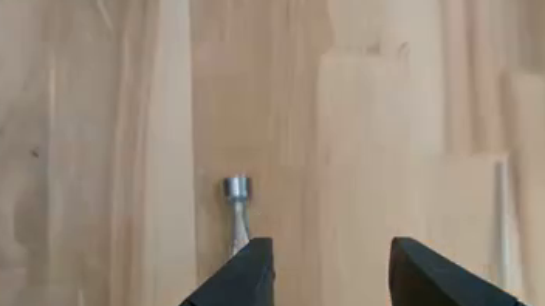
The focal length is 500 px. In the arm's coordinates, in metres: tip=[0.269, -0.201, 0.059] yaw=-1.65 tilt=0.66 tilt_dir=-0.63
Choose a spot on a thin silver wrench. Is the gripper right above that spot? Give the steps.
Thin silver wrench: at (237, 190)
Going straight down, the gripper lands at: (251, 269)
Gap right in the image ≈ -0.006 m
Gap up in the image ≈ 0.026 m
Image right, in the arm's axes = (cos(yaw), sin(yaw)) = (cos(-1.65), sin(-1.65)) = (-0.079, -0.997)
Image up, in the arm's axes = (-sin(yaw), cos(yaw)) = (0.997, -0.079)
Move = gap right * image right + gap up * image up = -0.006 * (-0.079, -0.997) + 0.026 * (0.997, -0.079) = (0.026, 0.004) m
New position = tip + move = (0.269, -0.201) + (0.026, 0.004) = (0.295, -0.197) m
Length of the move = sqrt(0.026^2 + 0.004^2) = 0.026 m
Lined up (within 0.02 m)? 0.026 >= 0.02, so no
